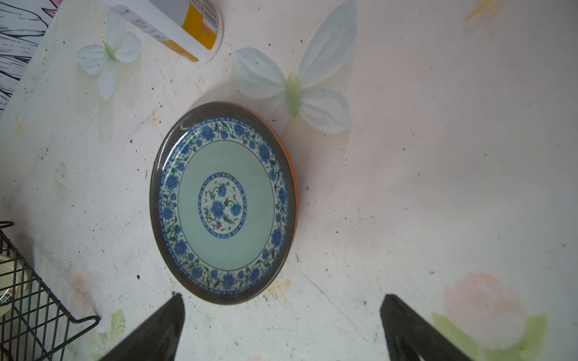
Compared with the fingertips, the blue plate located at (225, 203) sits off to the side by 0.048m to the left.
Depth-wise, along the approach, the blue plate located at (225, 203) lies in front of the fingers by 0.092m.
